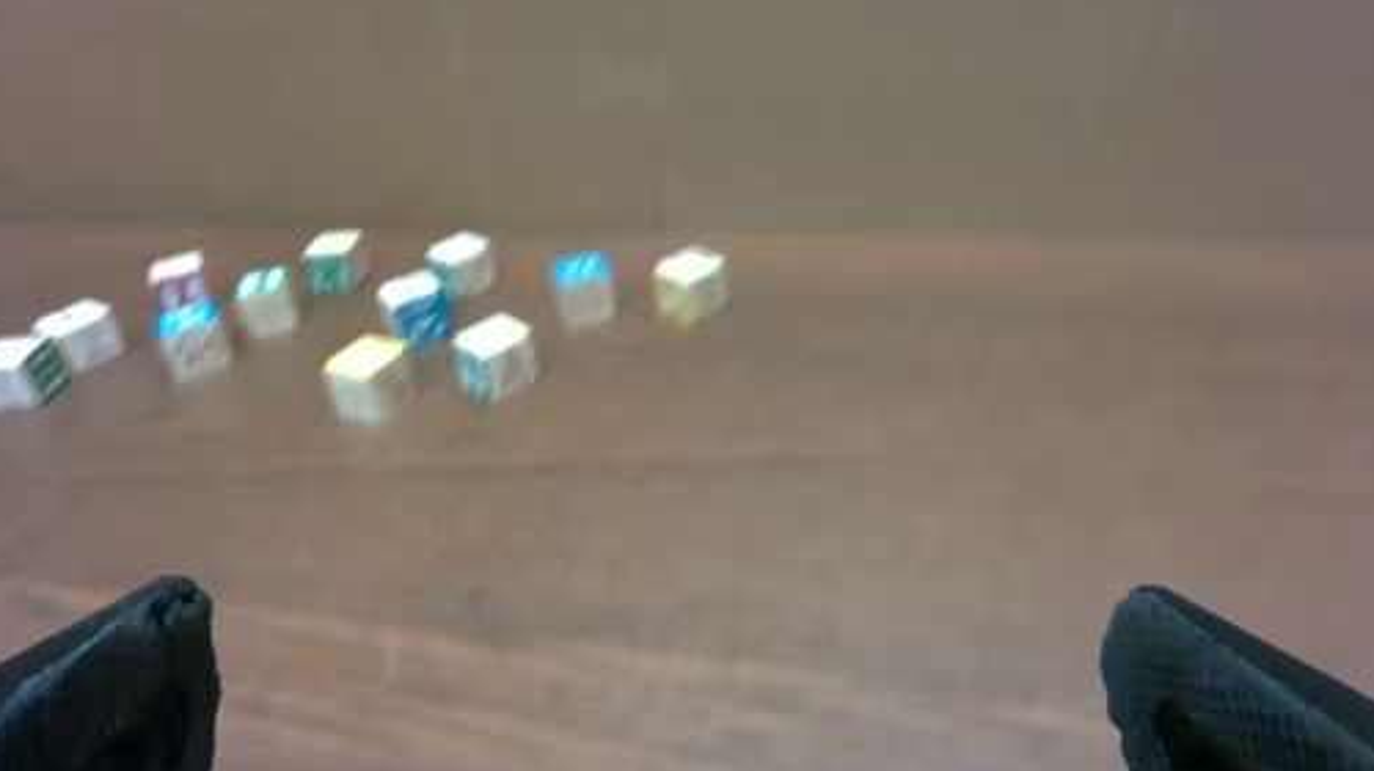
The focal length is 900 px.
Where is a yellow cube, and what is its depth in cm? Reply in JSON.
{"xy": [367, 373], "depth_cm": 44.4}
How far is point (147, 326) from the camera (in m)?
0.58
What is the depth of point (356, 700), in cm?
30.6
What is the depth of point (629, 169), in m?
0.65
